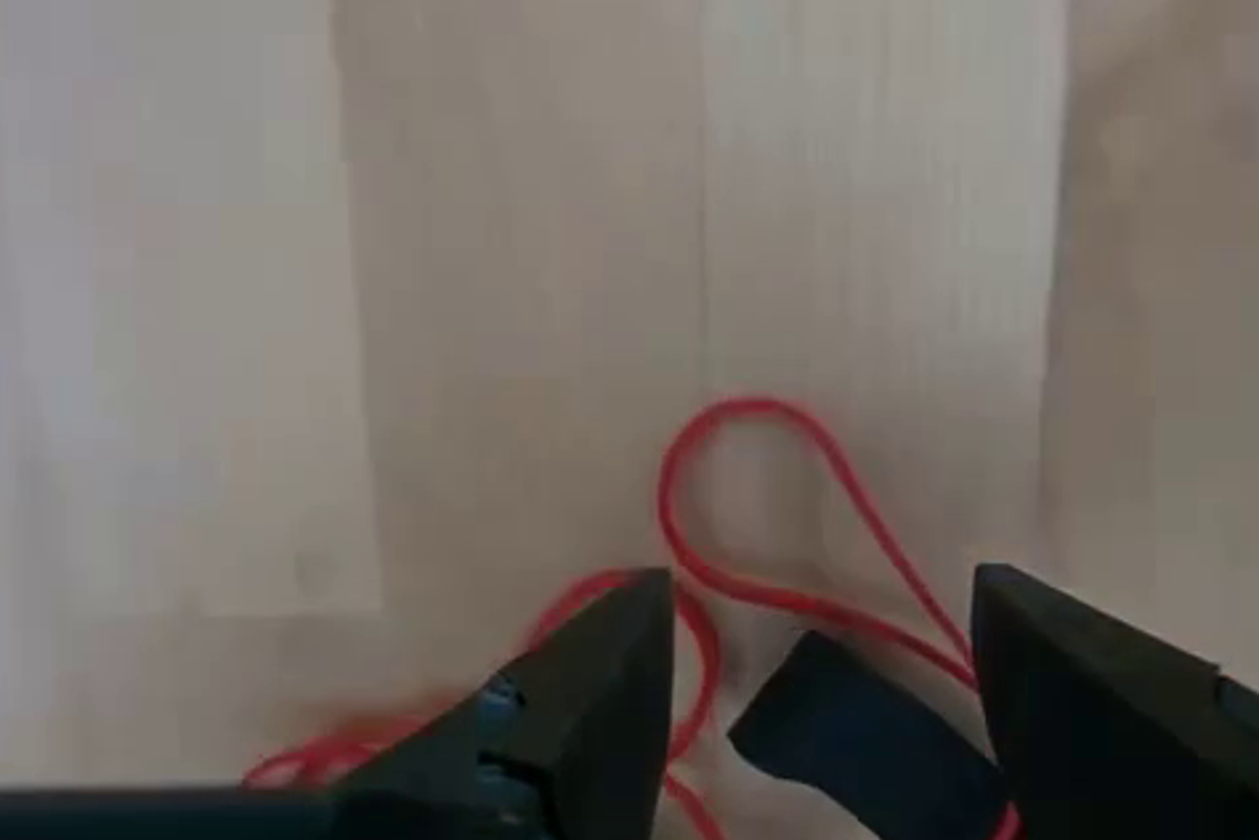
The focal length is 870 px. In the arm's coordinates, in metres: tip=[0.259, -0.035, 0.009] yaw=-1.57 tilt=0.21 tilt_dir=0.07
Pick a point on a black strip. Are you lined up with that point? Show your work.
Black strip: pixel (864, 750)
Spot straight below the gripper: (801, 574)
Error right in the image ≈ 0.009 m
Error up in the image ≈ -0.026 m
Image right, in the arm's axes = (cos(yaw), sin(yaw)) = (cos(-1.57), sin(-1.57)) = (0.001, -1.000)
Image up, in the arm's axes = (-sin(yaw), cos(yaw)) = (1.000, 0.001)
Move = error right × image right + error up × image up = 0.009 × (0.001, -1.000) + (-0.026) × (1.000, 0.001) = (-0.026, -0.009) m
Goal = tip + move = (0.259, -0.035) + (-0.026, -0.009) = (0.233, -0.044) m
Distance to move = √((-0.026)² + (-0.009)²) = 0.028 m
Lined up (within 0.02 m)? 0.028 ≥ 0.02, so no
